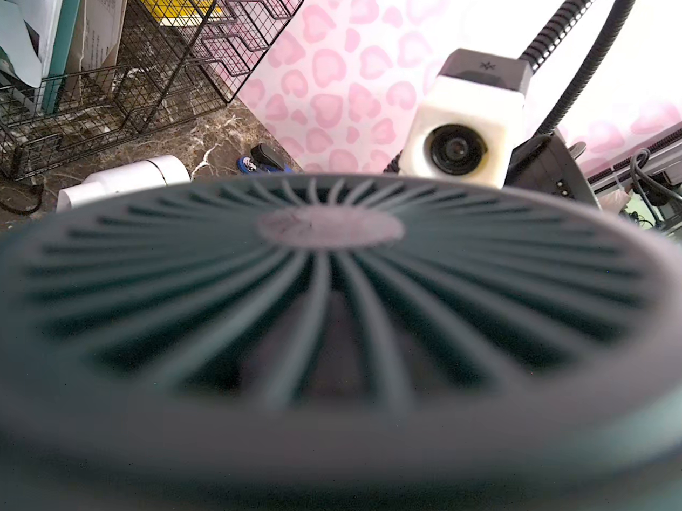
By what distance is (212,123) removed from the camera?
0.654 meters

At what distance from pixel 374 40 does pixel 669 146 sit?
1.758ft

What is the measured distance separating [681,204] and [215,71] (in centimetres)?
87.6

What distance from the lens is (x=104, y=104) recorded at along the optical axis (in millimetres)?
507

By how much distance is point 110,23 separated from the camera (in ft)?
1.299

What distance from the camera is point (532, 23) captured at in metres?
0.610

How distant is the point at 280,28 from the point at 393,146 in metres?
0.313

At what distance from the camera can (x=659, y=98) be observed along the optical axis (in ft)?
2.067

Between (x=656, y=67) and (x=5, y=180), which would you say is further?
(x=656, y=67)

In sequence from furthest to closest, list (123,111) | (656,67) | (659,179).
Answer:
(659,179), (656,67), (123,111)

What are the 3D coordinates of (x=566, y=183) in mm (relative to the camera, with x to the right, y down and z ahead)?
(123, -37, 204)

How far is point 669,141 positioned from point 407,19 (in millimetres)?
496

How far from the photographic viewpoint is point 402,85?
0.713 m

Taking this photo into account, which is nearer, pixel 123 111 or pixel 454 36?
pixel 123 111

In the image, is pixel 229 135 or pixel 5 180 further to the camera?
pixel 229 135

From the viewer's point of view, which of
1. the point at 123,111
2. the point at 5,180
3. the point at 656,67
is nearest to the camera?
the point at 5,180

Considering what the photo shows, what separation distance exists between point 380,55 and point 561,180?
0.582 metres

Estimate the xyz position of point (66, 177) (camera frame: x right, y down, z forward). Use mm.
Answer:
(-345, -92, 436)

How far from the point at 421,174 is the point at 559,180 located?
0.381 ft

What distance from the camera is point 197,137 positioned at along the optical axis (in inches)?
24.22

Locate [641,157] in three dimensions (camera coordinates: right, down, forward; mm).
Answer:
(524, -162, 661)

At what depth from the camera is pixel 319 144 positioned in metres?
0.824

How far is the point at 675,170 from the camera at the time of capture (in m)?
0.651
